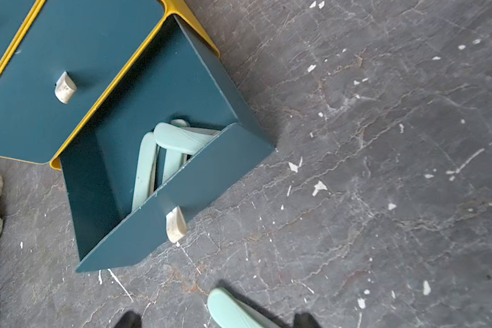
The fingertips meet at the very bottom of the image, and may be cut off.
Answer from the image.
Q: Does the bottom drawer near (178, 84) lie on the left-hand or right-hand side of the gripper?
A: Left.
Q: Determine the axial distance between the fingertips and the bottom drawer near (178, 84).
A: Approximately 248 millimeters.
